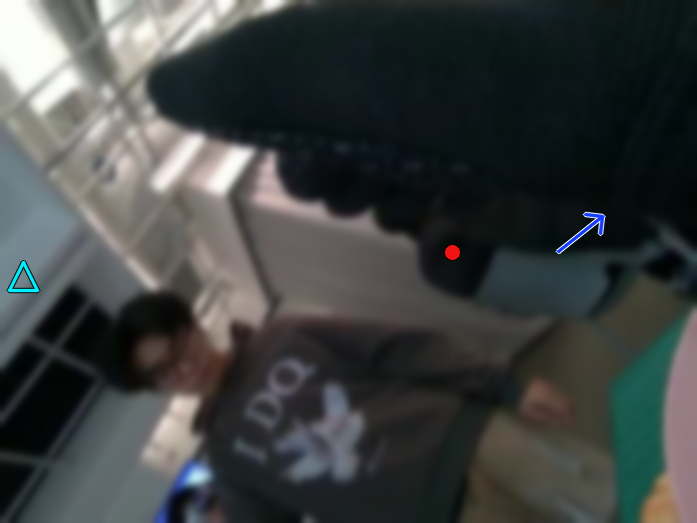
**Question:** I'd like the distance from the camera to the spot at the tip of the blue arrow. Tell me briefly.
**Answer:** 1.12 m from the camera.

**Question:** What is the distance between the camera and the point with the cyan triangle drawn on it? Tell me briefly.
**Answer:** The point with the cyan triangle drawn on it sits about 1.88 m away.

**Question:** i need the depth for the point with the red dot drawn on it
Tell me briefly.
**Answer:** The depth is 1.41 m.

